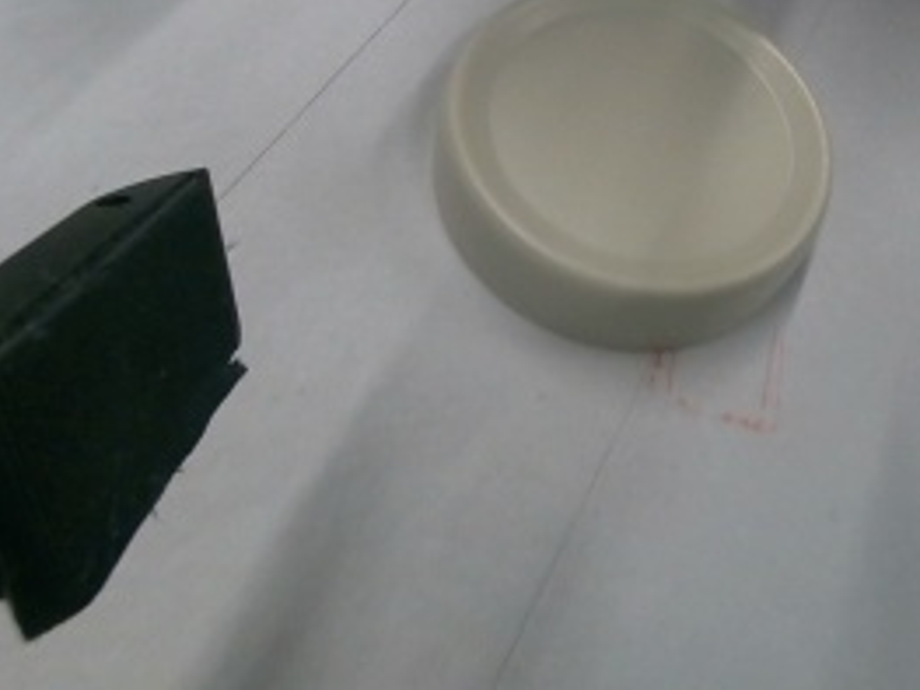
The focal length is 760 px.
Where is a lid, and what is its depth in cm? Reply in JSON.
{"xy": [634, 159], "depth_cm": 15.2}
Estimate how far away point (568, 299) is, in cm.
14.3
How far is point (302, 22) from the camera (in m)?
0.175
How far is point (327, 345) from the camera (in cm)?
14.1
